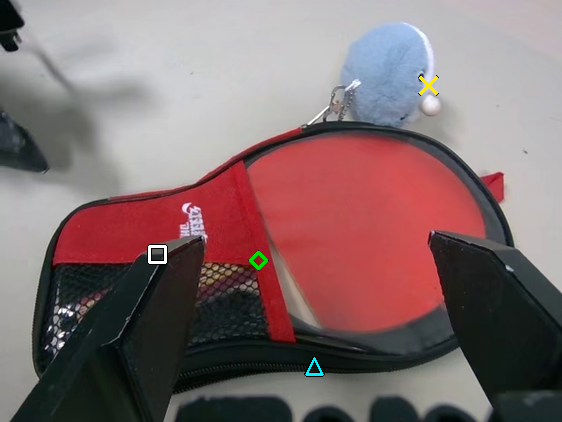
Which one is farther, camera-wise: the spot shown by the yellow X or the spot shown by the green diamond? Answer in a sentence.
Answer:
The spot shown by the yellow X is more distant.
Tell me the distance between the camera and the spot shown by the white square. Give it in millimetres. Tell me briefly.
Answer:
77 mm.
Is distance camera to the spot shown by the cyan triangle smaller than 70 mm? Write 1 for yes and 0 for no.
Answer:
0
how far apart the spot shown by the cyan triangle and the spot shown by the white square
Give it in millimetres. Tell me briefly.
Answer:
100 mm or so.
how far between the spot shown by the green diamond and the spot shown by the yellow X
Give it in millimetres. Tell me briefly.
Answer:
~150 mm
